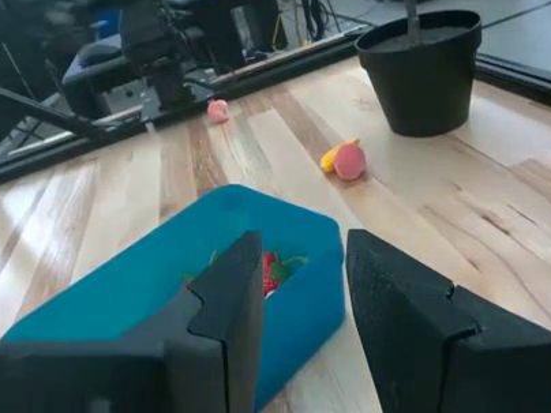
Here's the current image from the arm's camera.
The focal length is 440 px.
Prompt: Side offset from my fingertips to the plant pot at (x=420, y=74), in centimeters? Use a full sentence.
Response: With respect to the gripper tips, the lateral displacement of the plant pot at (x=420, y=74) is 13.5 cm right.

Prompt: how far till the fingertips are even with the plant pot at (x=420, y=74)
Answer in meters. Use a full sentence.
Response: Along the tool axis, the plant pot at (x=420, y=74) sits beyond the tool tip by 0.320 m.

